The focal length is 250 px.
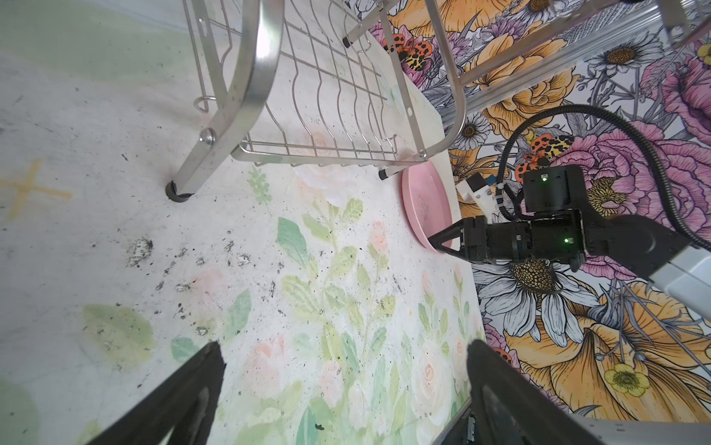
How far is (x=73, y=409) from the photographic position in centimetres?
12.8

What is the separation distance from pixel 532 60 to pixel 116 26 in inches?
36.03

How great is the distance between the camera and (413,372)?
366 mm

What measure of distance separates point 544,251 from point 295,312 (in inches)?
14.09

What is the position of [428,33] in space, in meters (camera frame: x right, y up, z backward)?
(0.198, 0.406, -0.602)

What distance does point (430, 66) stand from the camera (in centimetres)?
69.4

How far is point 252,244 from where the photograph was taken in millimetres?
222

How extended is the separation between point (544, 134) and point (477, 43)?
30.3cm

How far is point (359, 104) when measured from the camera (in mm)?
426

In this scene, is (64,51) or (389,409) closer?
(64,51)

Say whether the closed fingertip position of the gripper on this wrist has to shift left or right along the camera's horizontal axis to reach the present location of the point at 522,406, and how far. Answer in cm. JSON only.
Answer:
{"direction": "right", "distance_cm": 4.8}

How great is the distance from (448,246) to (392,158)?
0.193 meters

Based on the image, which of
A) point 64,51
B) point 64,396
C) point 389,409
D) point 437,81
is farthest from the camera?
point 437,81

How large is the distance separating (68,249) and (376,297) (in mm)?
293

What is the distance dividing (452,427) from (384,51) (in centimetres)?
70.9

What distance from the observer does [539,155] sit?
70.2 cm

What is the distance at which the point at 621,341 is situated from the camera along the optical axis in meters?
0.554

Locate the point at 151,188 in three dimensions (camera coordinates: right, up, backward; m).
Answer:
(-0.137, 0.017, -0.175)

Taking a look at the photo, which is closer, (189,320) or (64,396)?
(64,396)

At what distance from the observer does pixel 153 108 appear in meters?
0.187

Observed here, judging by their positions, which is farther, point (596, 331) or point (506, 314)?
point (506, 314)

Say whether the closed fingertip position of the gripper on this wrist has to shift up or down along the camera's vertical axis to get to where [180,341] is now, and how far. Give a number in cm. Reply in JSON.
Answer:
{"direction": "down", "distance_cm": 2.9}

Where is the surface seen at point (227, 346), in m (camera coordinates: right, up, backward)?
(-0.090, -0.094, -0.189)

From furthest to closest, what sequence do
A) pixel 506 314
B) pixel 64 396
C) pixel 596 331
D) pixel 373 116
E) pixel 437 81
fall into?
pixel 437 81, pixel 506 314, pixel 596 331, pixel 373 116, pixel 64 396

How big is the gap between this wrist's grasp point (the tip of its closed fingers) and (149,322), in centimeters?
14.0

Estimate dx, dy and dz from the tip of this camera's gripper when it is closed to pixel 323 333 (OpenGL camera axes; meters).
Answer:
(-0.023, -0.065, -0.165)

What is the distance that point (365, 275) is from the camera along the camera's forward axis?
33.3cm
